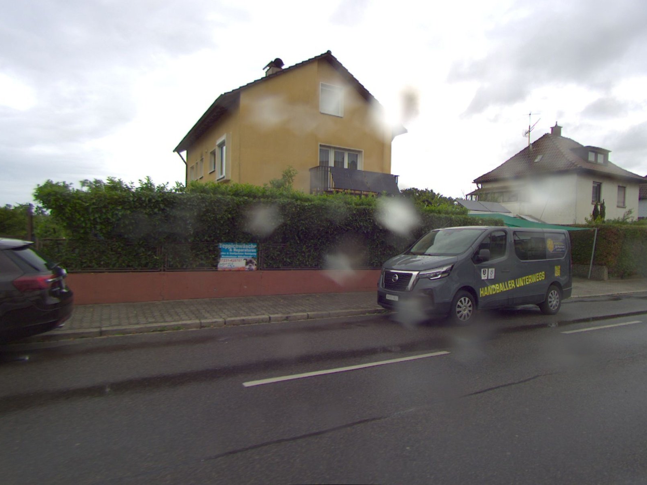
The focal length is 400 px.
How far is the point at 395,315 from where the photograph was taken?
7953 millimetres

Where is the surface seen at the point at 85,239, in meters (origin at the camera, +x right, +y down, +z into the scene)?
(-4.85, -0.05, 8.31)

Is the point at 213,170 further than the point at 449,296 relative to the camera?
Yes

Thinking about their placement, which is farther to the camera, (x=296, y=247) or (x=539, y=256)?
(x=296, y=247)

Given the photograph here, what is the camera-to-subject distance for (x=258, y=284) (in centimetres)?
989

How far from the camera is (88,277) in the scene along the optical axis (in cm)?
815

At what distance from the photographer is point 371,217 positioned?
11.2 metres

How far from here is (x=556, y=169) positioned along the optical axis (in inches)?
1090

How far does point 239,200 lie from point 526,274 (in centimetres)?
670

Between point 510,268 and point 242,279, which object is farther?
point 242,279

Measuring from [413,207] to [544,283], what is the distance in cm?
532

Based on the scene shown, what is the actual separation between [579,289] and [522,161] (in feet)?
65.8

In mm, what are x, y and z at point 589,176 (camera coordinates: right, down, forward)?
(18956, -4510, 27777)

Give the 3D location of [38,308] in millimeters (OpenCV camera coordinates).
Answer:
(-3528, 786, 5050)

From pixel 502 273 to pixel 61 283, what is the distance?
25.5 feet

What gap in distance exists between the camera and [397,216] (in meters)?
11.6

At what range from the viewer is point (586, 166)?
87.0ft

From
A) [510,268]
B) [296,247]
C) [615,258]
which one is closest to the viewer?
[510,268]

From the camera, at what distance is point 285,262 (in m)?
10.4

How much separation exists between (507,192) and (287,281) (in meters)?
27.0

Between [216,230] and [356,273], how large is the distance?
4096 millimetres

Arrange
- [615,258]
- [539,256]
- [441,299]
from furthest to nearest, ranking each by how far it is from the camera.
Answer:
[615,258] > [539,256] > [441,299]

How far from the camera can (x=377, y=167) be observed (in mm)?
19987
